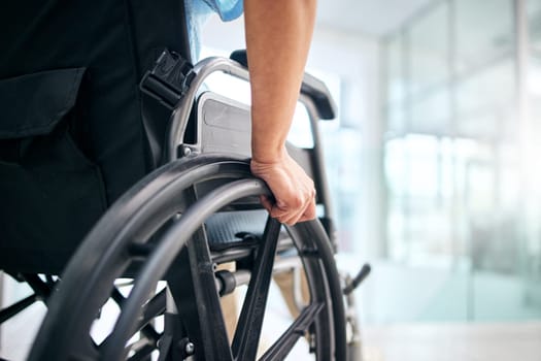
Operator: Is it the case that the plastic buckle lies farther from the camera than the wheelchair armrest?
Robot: no
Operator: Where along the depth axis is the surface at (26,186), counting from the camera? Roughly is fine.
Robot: about 78 cm
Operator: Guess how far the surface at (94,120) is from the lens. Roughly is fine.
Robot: about 74 cm
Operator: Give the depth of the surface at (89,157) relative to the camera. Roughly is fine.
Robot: about 73 cm
